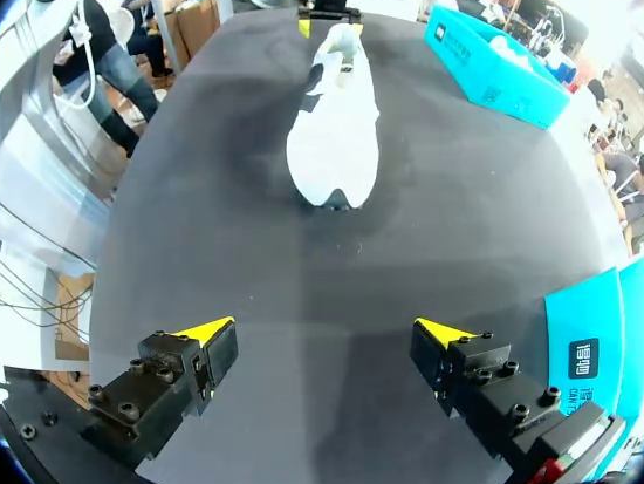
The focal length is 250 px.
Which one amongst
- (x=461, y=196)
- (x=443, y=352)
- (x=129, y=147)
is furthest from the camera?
(x=129, y=147)

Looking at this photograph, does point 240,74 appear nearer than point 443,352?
No

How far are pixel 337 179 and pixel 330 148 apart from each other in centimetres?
3.4

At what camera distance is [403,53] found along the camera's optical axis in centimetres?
45.7

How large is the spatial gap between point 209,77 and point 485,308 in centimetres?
62.1

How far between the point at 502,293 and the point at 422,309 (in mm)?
126

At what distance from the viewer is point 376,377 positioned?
0.218 m

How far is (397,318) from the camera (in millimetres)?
241

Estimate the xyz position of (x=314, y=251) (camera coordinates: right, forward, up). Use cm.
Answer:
(-0.8, 26.4, -1.0)

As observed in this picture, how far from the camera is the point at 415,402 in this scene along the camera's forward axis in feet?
0.679

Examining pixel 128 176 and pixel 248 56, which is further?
pixel 248 56

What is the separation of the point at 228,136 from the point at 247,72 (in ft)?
0.650

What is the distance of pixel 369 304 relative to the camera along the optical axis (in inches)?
9.68

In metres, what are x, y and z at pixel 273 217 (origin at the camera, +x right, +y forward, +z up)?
(-0.056, 0.277, 0.028)

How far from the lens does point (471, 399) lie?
5.2 cm

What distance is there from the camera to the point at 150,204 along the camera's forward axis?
0.276 meters

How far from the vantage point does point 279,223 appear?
0.274 metres

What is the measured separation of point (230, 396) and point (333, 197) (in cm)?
23.2

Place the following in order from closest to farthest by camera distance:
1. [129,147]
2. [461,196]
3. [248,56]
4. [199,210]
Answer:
[199,210]
[461,196]
[248,56]
[129,147]

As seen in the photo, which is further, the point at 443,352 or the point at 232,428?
the point at 232,428

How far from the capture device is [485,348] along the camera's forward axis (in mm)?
62

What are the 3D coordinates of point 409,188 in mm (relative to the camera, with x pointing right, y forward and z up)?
(113, 300, 69)

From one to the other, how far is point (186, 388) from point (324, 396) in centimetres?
18.9
